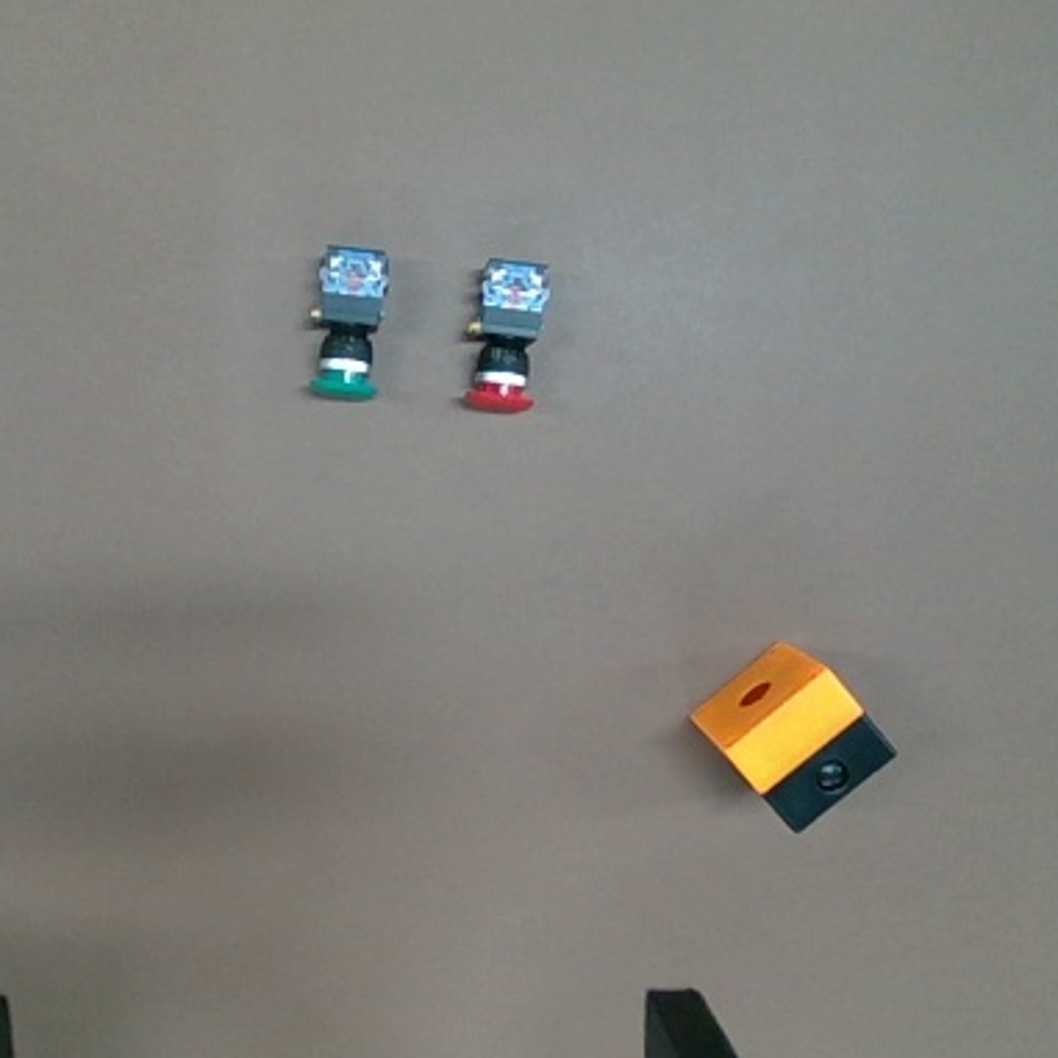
gripper opening for the orange block: 71 mm
the orange block distance from lens: 575 mm
